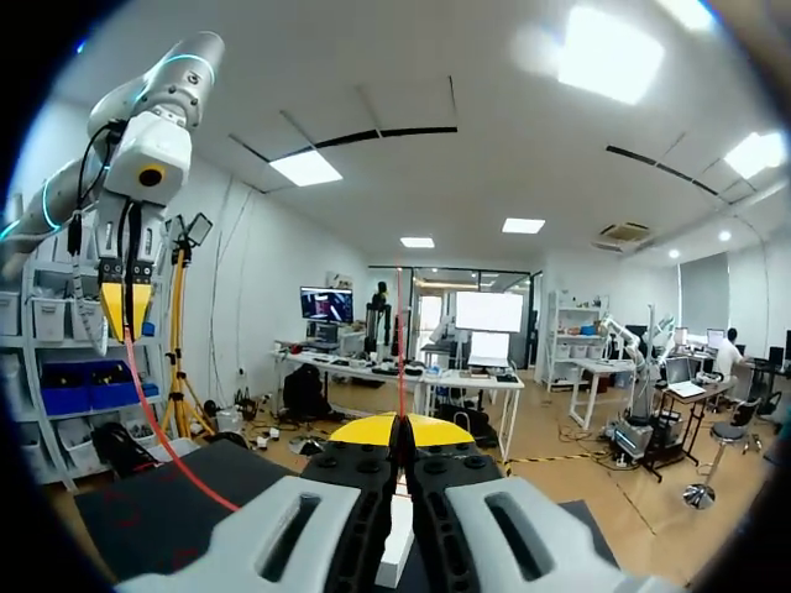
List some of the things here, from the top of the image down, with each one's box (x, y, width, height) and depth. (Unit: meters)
1. computer monitor: [300, 287, 53, 37], 2.689 m
2. laptop: [467, 331, 42, 37], 2.288 m
3. white storage bin: [571, 345, 17, 13], 3.770 m
4. white desk: [272, 351, 151, 67], 2.281 m
5. white desk: [569, 360, 66, 70], 2.221 m
6. black backpack: [283, 364, 49, 57], 1.993 m
7. white desk: [423, 371, 101, 90], 2.052 m

